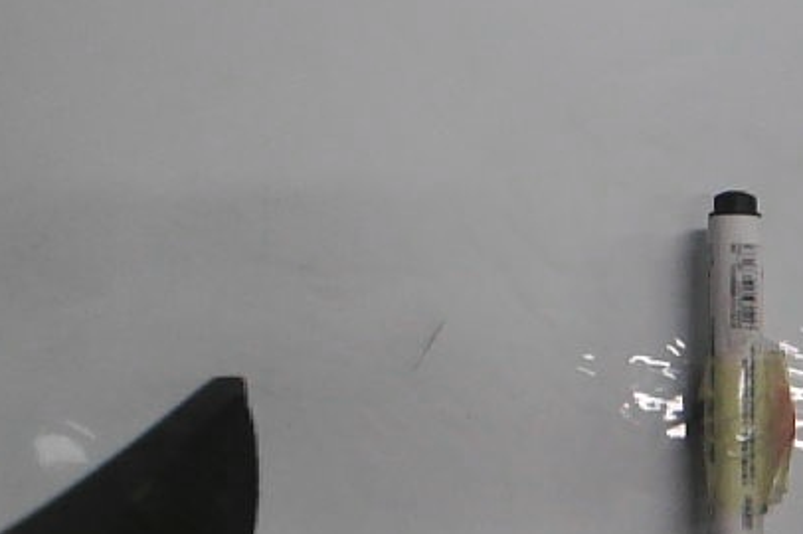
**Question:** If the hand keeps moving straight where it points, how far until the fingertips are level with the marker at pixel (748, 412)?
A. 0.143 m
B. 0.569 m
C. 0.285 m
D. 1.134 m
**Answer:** A.

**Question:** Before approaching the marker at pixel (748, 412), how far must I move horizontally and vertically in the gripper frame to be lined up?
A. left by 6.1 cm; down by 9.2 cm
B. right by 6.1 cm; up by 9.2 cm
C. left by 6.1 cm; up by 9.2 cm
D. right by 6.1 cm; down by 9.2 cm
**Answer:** D.

